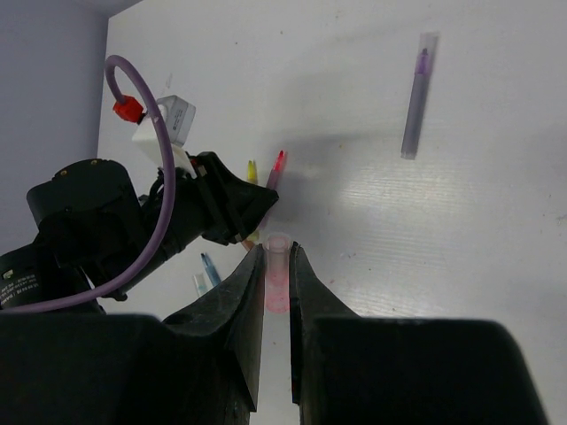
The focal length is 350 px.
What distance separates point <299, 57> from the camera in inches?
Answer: 16.9
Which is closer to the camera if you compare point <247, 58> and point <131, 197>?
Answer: point <131, 197>
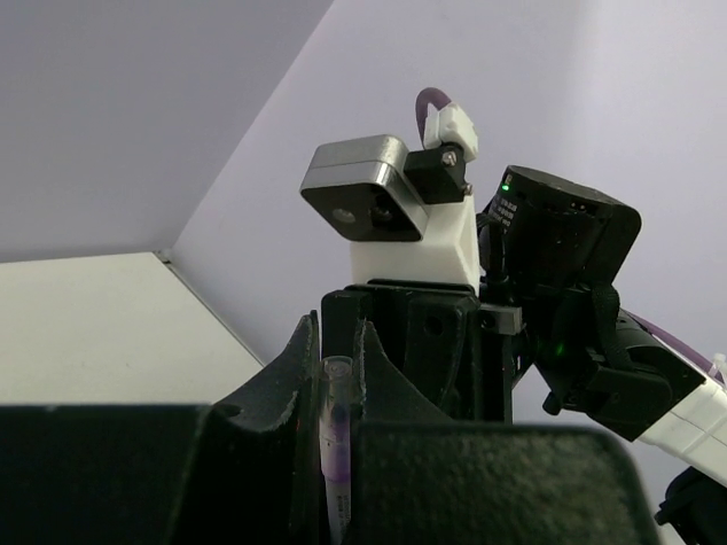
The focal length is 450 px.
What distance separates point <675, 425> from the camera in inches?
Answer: 10.7
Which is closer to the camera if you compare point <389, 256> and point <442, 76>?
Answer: point <389, 256>
